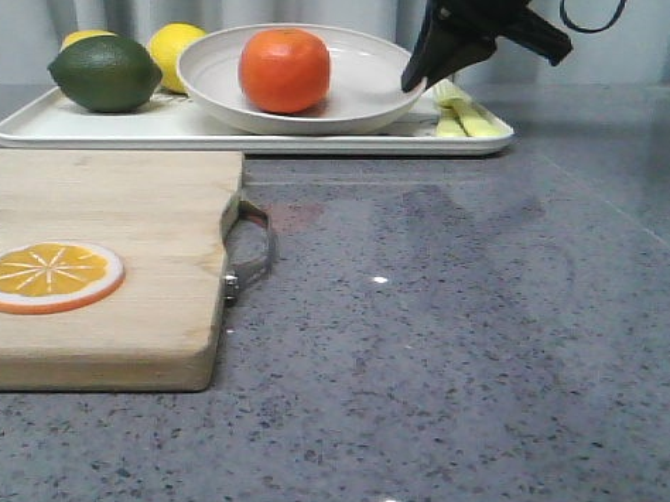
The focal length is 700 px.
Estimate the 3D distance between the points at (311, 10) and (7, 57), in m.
0.33
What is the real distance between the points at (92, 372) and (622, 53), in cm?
75.2
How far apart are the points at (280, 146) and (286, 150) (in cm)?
0.5
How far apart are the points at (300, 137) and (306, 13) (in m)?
0.36
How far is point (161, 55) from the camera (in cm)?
65.1
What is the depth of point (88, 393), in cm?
23.0
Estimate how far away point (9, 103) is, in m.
0.76
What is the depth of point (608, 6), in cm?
76.4
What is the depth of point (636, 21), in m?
0.75
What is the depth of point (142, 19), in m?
0.75
